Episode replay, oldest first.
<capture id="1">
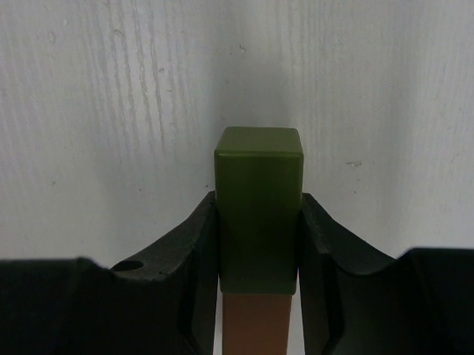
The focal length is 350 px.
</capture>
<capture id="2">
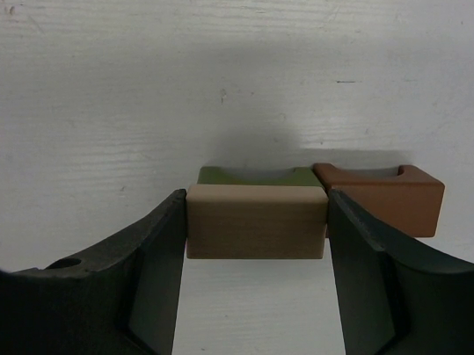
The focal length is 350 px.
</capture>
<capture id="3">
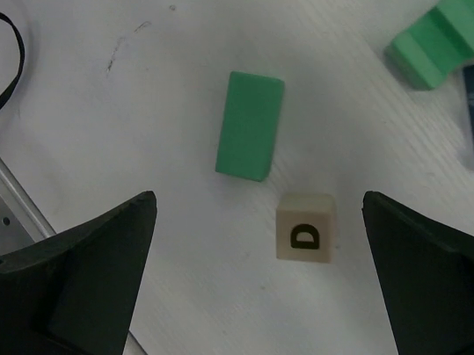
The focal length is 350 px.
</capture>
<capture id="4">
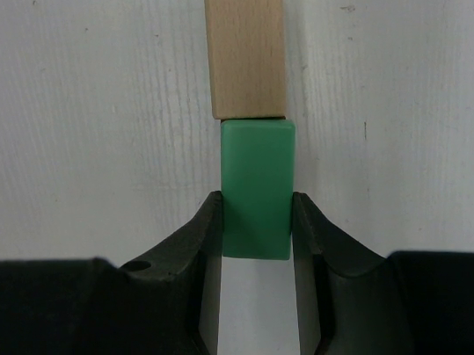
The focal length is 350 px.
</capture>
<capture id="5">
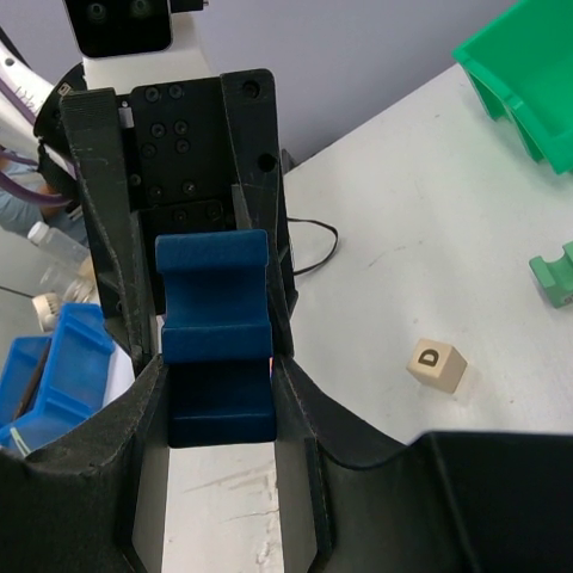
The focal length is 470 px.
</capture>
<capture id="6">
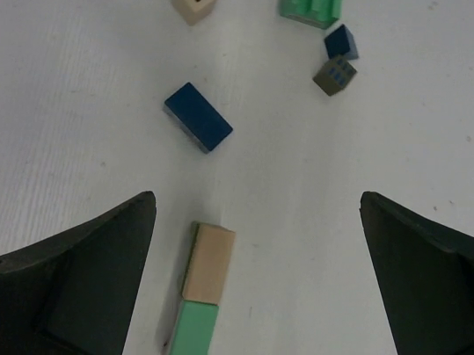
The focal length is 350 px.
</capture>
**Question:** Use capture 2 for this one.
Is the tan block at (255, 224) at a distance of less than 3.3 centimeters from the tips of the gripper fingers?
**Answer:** Yes

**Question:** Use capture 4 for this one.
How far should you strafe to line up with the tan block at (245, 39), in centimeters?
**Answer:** Should be 0.6 centimeters to the left.

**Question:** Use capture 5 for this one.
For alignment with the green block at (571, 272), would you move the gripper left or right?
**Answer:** Hmm, right.

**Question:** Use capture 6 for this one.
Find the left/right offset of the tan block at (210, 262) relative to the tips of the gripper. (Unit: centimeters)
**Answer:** Roughly 4.2 centimeters to the left.

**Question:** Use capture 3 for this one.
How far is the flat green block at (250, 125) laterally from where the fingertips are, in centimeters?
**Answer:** Just about 0.6 centimeters to the left.

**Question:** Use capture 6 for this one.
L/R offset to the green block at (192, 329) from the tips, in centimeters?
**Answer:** Maybe 5.5 centimeters to the left.

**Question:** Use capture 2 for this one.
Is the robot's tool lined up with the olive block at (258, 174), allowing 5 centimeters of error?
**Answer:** Yes

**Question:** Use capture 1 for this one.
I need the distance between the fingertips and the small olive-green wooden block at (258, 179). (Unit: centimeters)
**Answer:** Around 3.4 centimeters to the small olive-green wooden block at (258, 179).

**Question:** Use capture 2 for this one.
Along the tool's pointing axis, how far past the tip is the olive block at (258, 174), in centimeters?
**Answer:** The olive block at (258, 174): 2.4 centimeters.

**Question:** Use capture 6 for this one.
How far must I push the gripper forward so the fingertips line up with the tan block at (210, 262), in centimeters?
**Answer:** Looks like 2.5 centimeters.

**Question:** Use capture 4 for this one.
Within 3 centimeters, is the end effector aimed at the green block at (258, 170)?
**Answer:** Yes

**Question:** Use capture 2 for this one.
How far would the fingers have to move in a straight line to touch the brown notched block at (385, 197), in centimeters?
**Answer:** approx 5.8 centimeters

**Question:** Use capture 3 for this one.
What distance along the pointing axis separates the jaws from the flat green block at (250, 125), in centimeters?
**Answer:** Around 4.7 centimeters forward.

